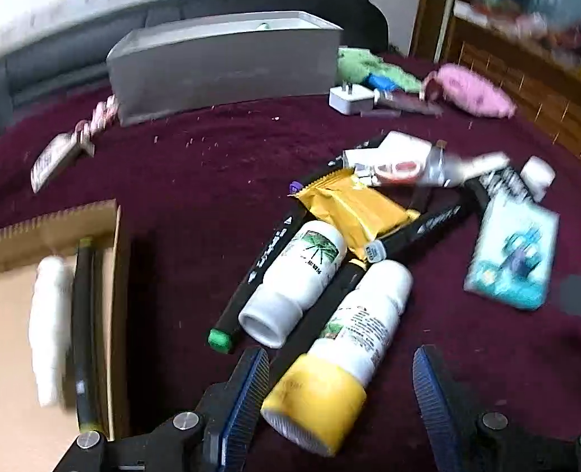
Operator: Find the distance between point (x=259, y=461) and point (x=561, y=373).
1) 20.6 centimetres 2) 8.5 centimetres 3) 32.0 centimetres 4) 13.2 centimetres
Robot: 1)
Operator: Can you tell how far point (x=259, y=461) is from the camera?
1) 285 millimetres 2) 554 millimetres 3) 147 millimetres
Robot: 3)
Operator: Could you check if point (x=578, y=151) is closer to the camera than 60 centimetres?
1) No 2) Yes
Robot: 1)
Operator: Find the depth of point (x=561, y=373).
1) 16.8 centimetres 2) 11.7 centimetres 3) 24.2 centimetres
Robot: 1)
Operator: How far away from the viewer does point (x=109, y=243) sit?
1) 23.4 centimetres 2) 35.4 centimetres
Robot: 1)
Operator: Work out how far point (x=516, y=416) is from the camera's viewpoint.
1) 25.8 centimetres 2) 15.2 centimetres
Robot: 2)
